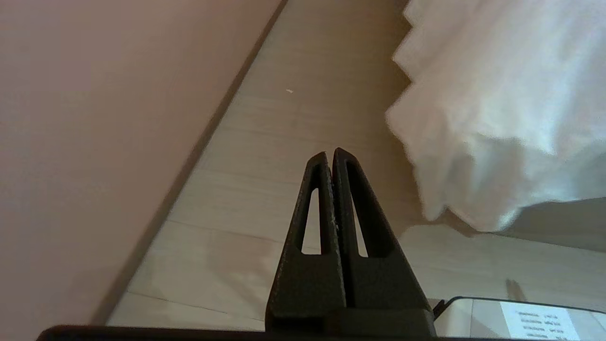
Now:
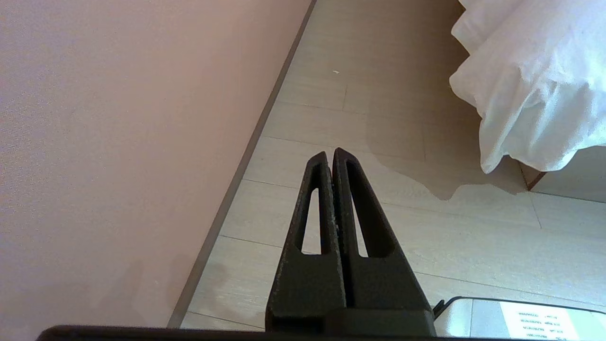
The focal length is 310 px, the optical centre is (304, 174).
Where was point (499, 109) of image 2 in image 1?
[429, 159]
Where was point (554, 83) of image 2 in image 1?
[482, 136]
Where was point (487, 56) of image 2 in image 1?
[419, 94]
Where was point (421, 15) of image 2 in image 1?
[390, 27]
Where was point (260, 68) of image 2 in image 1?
[187, 96]
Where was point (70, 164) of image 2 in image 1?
out of view
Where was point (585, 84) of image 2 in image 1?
[516, 140]
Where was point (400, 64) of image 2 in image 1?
[361, 82]
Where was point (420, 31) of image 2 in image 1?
[387, 45]
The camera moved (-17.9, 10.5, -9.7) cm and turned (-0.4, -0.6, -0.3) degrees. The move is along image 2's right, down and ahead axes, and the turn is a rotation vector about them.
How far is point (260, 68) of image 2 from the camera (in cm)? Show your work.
Same point in image 1: (187, 96)
Lens distortion: small
Corrected for the turn = (187, 96) rotated by (0.4, 0.6, 0.3) degrees = (191, 93)
Parallax in x = 191 − 260 = -69 px
Pixels from centre = 191 − 304 = -113 px
Depth = (focal length × move right − pixels from centre × move ahead) ÷ parallax = (310 × (-17.9) − (-113) × (-9.7)) ÷ (-69) = (-5549 − 1096.1) ÷ (-69) = -6645.1 ÷ (-69) = 96.3 cm
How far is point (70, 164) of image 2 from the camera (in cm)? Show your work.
Same point in image 1: out of view, so can't triangulate
Depth by eye ≈ 33.2 cm
